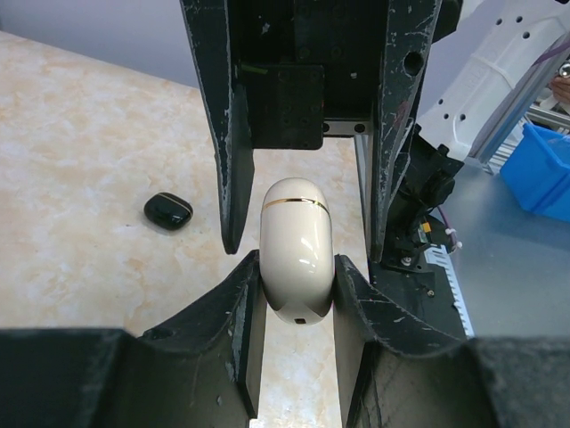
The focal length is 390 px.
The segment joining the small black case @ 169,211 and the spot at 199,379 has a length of 42.8 cm.
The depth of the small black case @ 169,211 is 46.0 cm.
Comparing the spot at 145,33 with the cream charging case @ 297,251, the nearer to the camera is the cream charging case @ 297,251.
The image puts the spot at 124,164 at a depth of 52.7 cm.
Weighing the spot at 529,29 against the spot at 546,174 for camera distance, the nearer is the spot at 529,29.
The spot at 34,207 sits 43.7 cm from the camera.
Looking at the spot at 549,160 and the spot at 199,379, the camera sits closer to the spot at 199,379.
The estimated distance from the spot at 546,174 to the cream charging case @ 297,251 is 75.1 cm.
